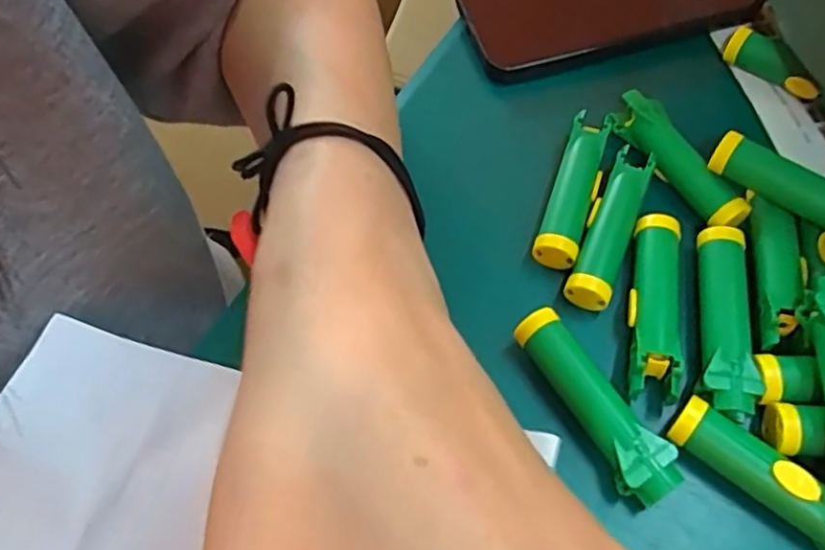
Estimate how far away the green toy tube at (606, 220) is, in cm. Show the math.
Endpoints: (640, 155), (578, 308)
Real size ≈ 7.3 cm
Size in pixels = √((640 - 578)² + (308 - 155)²) = 165 px
Focal length ≈ 680 px
Depth = focal length × real size / size in pixels = 680 × 7.3 / 165 = 30.1 cm
